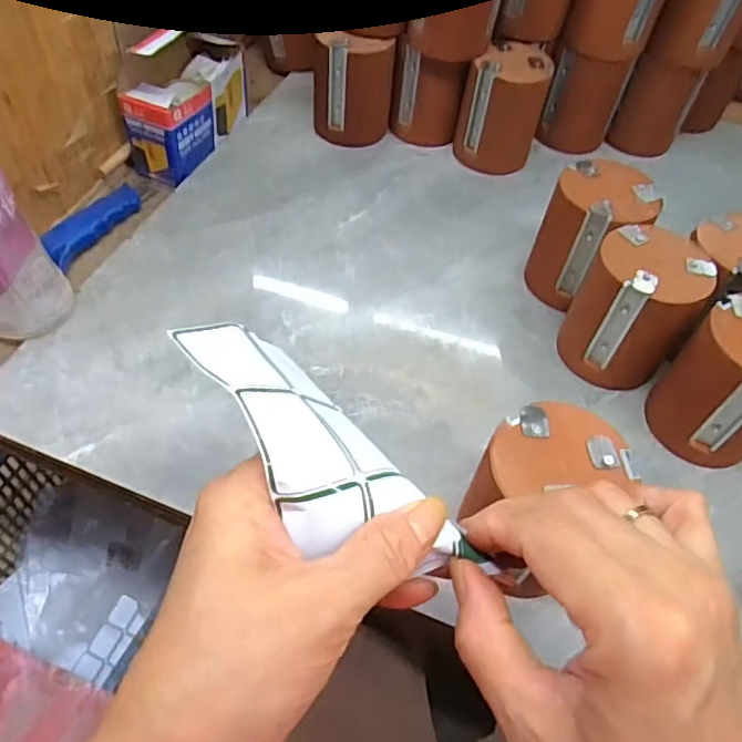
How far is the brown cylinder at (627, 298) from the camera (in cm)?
46.0
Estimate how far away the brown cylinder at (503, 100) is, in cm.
61.9
